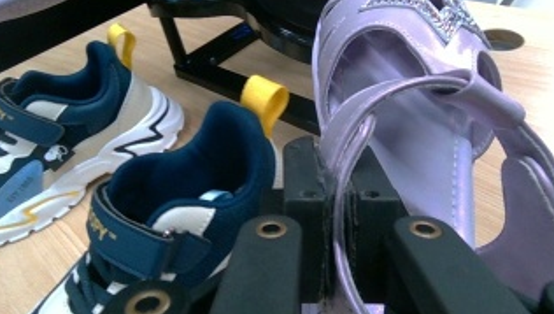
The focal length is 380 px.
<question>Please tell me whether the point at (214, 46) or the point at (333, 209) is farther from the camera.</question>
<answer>point at (214, 46)</answer>
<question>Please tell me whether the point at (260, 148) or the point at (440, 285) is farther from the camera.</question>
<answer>point at (260, 148)</answer>
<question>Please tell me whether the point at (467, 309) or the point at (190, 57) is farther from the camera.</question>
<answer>point at (190, 57)</answer>
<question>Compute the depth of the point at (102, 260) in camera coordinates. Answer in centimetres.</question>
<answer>19.4</answer>
